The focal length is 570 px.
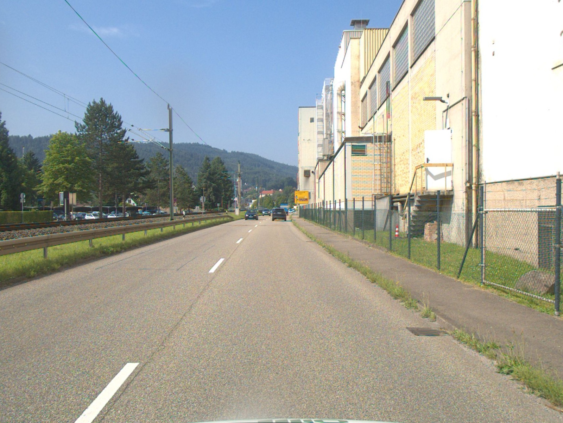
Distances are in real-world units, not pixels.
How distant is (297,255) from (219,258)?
2.90 m

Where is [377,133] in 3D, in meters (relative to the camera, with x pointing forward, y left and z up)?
(38.09, -6.38, 4.97)

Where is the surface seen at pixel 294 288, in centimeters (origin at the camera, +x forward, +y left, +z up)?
(1140, -27, -146)

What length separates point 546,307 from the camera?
28.3ft

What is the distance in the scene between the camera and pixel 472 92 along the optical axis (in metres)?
18.2

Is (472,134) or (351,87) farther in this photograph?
(351,87)

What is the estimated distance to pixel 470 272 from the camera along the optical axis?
12787 mm

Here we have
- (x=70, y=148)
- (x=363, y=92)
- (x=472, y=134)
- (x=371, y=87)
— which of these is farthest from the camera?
(x=70, y=148)

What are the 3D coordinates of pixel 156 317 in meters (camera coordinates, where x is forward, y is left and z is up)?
(8.18, 1.81, -1.45)

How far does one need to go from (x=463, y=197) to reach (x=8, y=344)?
15204mm

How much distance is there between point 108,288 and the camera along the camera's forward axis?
36.5ft

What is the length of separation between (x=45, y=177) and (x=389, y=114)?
56.8m

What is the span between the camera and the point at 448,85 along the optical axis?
20.2 meters

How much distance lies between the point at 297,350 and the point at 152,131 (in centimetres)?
4452

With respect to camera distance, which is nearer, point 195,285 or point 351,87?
point 195,285

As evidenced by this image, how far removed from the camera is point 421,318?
842 centimetres

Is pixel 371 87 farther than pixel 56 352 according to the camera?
Yes

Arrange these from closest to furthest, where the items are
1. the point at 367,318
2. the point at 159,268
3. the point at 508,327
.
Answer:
the point at 508,327 → the point at 367,318 → the point at 159,268

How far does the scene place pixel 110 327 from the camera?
7.45 meters

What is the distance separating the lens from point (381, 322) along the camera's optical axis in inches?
317

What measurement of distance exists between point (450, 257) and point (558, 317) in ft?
26.1

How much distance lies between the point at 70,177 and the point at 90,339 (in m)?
75.7

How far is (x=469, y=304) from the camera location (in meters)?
9.09
